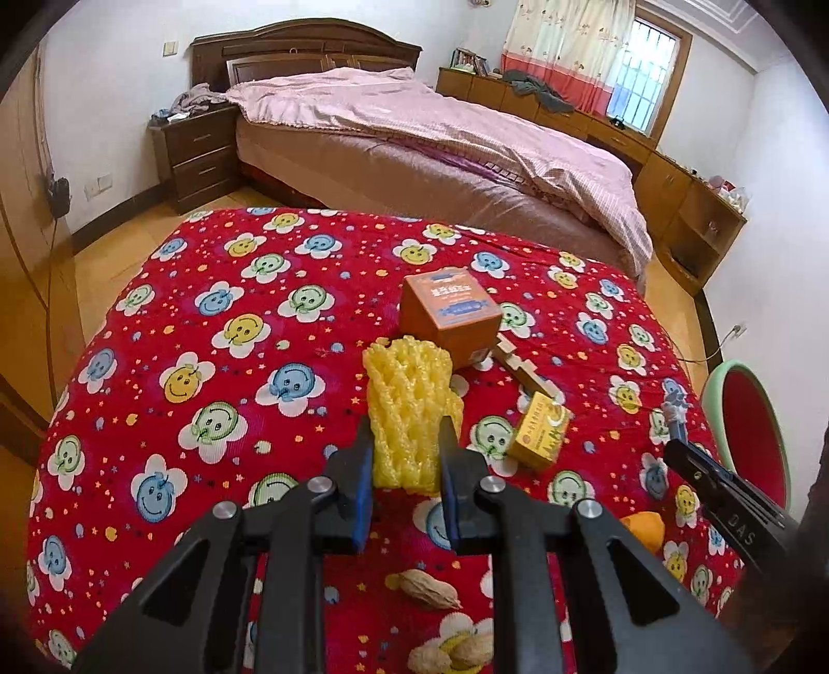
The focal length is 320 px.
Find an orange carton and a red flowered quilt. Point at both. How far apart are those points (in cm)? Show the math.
Orange carton: at (447, 310), depth ≈ 17.3 cm
Red flowered quilt: at (220, 382), depth ≈ 16.8 cm
Gap in the image plane ≈ 14.2 cm
Depth gap = 17.3 - 16.8 = 0.5 cm
Distance = sqrt(gap in the image plane^2 + depth gap^2) = sqrt(14.2^2 + 0.5^2) = 14.2 cm
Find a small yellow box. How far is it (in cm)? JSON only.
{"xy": [539, 436], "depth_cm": 16.0}
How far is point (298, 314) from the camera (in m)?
0.214
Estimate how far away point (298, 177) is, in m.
1.155
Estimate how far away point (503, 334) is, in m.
0.235
